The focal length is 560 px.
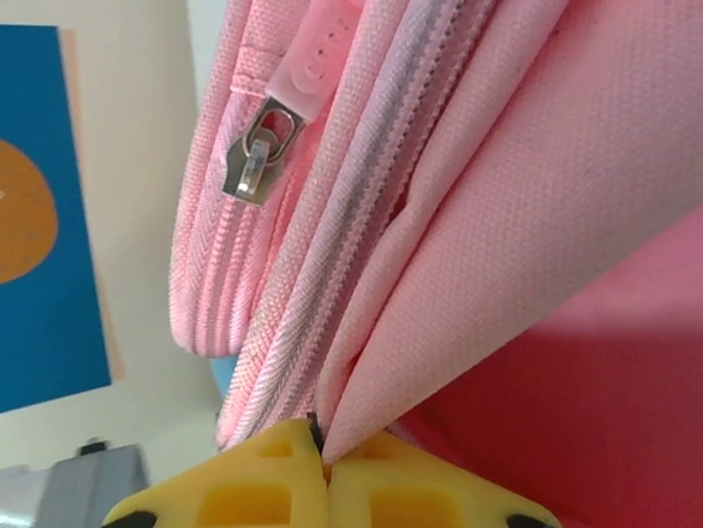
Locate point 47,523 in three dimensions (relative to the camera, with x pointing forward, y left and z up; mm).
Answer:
(128, 72, -61)

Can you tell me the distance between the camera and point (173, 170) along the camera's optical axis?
2.137 ft

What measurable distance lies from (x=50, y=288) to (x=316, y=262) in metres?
0.619

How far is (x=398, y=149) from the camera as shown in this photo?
0.073m

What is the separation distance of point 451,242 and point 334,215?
0.017 meters

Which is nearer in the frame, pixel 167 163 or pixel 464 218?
pixel 464 218

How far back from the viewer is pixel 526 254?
0.067 m

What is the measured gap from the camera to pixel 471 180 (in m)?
0.070

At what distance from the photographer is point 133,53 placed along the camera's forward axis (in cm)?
61.0

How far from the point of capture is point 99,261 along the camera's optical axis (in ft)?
2.051

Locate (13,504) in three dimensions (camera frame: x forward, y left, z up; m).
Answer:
(0.138, 0.087, -0.062)

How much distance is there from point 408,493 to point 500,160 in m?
0.044

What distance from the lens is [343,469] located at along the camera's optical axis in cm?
7.4

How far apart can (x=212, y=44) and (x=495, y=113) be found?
1.753 feet

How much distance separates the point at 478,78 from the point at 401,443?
5.2 cm

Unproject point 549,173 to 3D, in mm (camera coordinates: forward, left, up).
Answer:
(65, -23, 10)

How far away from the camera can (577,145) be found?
2.49 inches

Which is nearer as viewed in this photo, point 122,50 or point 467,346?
point 467,346

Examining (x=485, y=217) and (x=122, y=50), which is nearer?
(x=485, y=217)

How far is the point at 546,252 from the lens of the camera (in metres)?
0.066
